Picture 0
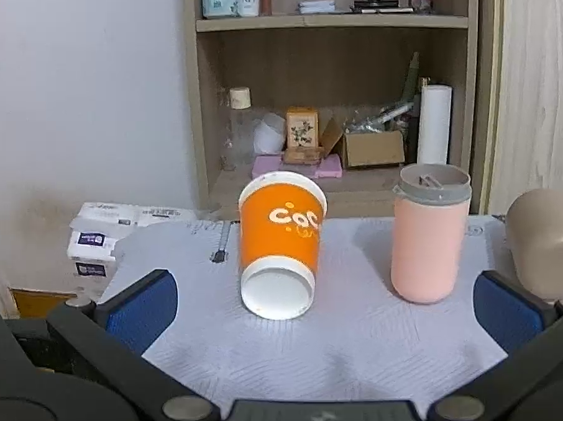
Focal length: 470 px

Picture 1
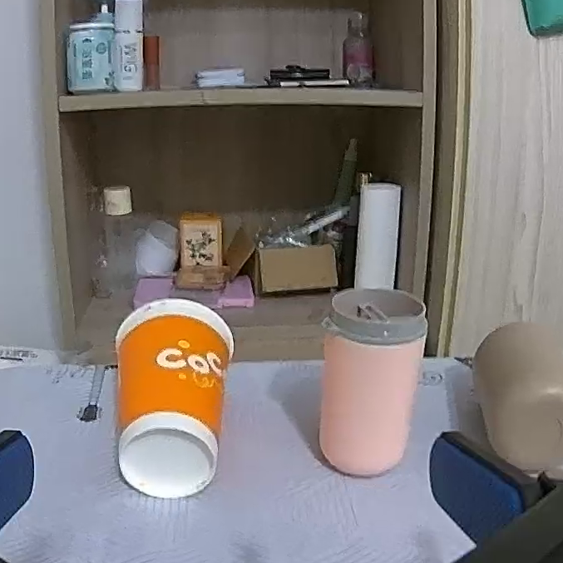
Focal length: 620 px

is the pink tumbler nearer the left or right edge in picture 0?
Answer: right
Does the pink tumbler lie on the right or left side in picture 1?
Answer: right
